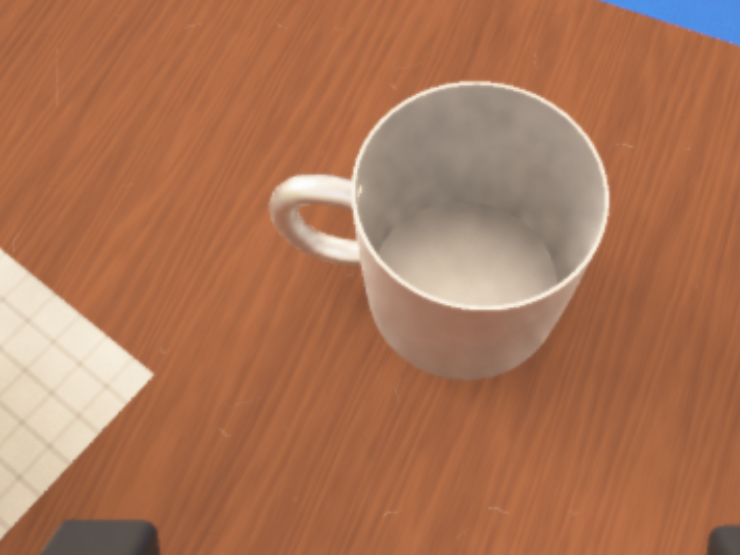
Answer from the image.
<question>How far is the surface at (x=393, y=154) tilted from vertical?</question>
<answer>0 degrees.</answer>
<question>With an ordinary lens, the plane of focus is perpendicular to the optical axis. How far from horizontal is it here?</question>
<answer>23 degrees.</answer>
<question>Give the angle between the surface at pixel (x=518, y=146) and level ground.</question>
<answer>89 degrees.</answer>
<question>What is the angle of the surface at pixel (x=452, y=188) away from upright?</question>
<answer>2 degrees.</answer>
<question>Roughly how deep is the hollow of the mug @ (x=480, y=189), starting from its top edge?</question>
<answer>0.08m.</answer>
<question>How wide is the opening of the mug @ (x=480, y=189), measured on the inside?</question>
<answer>0.08m.</answer>
